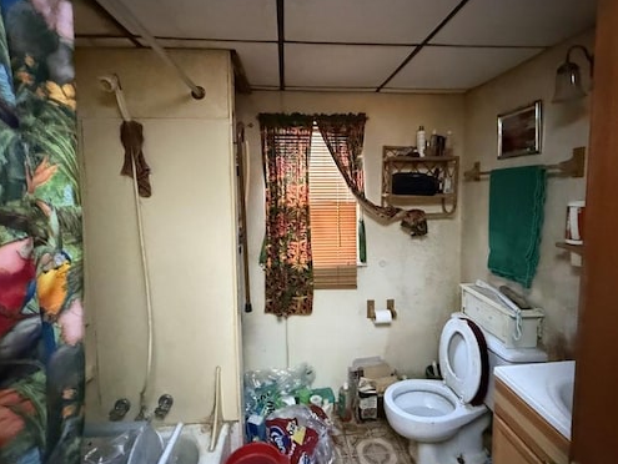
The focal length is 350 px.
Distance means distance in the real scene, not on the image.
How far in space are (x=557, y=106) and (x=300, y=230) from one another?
5.04ft

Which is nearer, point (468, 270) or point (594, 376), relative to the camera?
point (594, 376)

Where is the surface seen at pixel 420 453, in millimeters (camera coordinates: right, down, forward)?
(617, 1220, 2002)

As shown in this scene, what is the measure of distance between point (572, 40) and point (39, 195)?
195 cm

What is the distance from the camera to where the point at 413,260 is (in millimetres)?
2486

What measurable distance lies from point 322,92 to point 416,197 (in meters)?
0.94

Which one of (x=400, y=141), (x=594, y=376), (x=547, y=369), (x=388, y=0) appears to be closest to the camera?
(x=594, y=376)

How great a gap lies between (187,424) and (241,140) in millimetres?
1524

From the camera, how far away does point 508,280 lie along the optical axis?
78.4 inches

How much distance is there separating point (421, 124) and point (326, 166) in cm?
71

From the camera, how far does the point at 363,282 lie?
248 cm

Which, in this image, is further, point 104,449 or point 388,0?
point 104,449

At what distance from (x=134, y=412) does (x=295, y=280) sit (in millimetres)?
1117

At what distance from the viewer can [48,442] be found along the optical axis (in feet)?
2.00

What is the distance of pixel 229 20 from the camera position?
1.28 m

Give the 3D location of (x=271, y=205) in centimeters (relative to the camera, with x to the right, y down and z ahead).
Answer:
(-24, -18, 231)

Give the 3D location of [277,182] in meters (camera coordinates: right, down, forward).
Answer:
(-0.20, -0.32, 2.29)

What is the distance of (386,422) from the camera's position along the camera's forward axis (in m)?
2.41

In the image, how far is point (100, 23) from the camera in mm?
1303

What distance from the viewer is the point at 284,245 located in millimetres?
2337

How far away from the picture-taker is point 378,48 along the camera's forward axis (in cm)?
154

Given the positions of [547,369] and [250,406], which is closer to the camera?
[547,369]

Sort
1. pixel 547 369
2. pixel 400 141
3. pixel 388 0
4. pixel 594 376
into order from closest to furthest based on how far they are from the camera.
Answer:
pixel 594 376 → pixel 388 0 → pixel 547 369 → pixel 400 141
